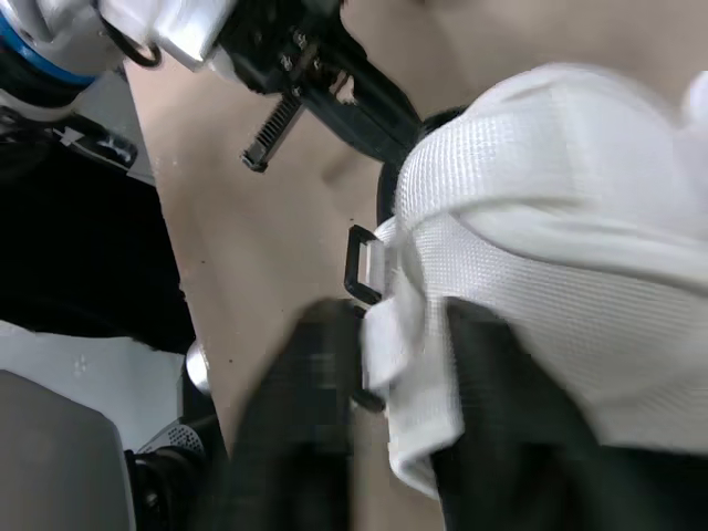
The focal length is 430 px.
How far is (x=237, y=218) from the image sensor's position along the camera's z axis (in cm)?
27.3

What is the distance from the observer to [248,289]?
0.836ft

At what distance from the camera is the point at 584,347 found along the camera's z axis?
0.300 feet

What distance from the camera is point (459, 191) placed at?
0.108 meters

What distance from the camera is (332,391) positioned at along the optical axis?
2.57 inches

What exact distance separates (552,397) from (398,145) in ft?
0.427

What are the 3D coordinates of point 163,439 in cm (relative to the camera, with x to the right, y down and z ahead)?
(-16.1, 14.4, 36.2)

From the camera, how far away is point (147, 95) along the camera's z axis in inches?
14.25

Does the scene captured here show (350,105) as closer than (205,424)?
Yes

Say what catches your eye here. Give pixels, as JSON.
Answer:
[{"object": "white strap band", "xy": [415, 277]}]

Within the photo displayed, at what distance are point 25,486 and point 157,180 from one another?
0.682 feet

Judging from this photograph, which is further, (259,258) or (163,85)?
(163,85)

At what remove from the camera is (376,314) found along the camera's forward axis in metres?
0.095

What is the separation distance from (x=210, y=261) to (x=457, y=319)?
0.728ft

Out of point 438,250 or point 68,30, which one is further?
point 68,30

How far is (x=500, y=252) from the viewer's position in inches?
4.06

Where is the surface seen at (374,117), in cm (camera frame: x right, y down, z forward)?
(0.8, -6.1, 17.4)

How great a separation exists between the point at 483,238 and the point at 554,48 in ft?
0.472
